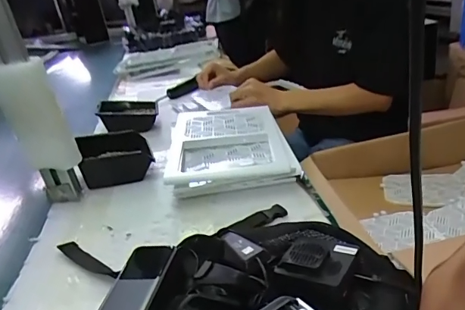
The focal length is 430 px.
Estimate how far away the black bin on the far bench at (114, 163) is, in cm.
82.6
